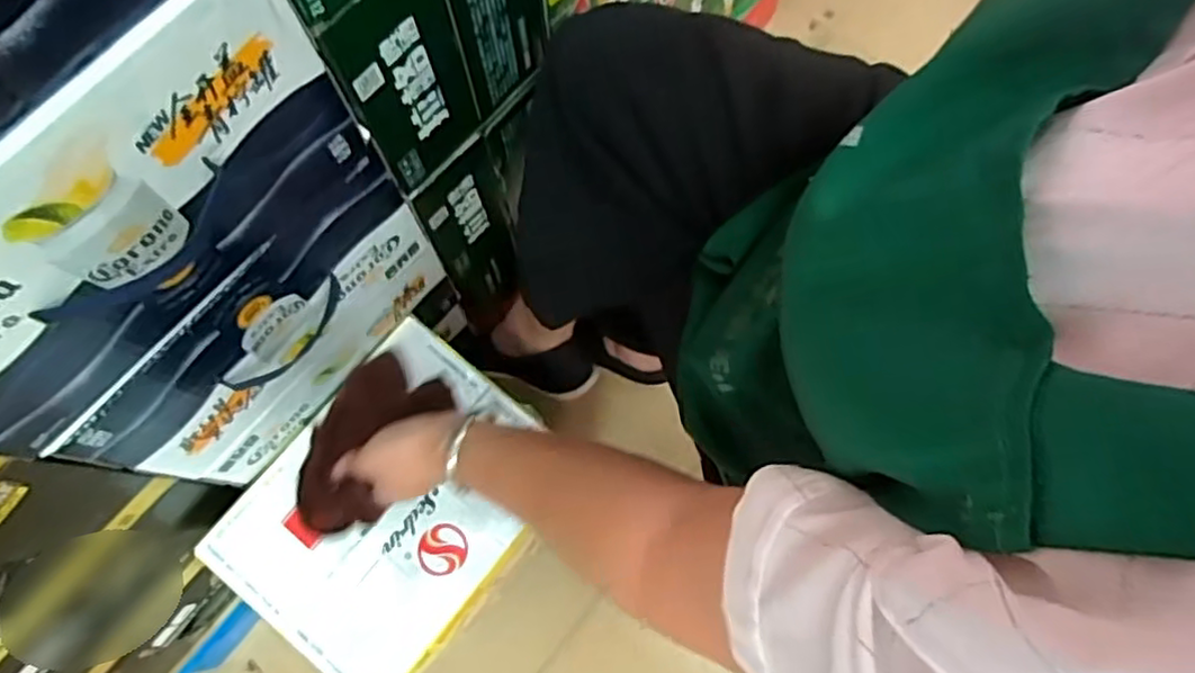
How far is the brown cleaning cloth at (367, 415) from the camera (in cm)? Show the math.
Edge pixels: (432, 379), (324, 534)
Real size ≈ 14.8 cm
Apparent size = √((432 − 324)² + (534 − 379)²) = 189 px
Focal length ≈ 730 px
Depth = focal length × real size / apparent size = 730 × 14.8 / 189 = 57.2 cm
